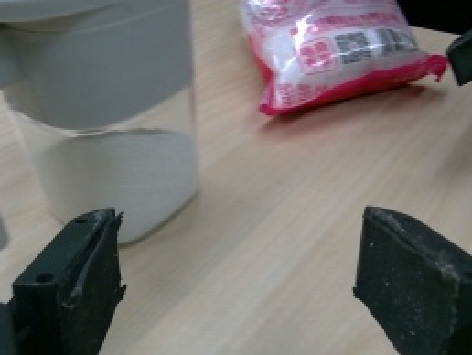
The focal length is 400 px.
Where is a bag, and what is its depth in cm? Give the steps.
Pixel: (333, 44)
Edge pixels: (254, 52), (405, 21)
Apparent size = √((405 - 254)² + (52 - 21)²) = 154 px
Real size ≈ 10.7 cm
Depth = focal length · real size / apparent size = 400 · 10.7 / 154 = 27.8 cm
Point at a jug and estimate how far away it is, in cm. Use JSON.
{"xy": [96, 96], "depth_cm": 13.9}
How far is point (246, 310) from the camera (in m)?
0.17
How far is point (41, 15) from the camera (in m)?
0.12
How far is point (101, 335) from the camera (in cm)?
8.5
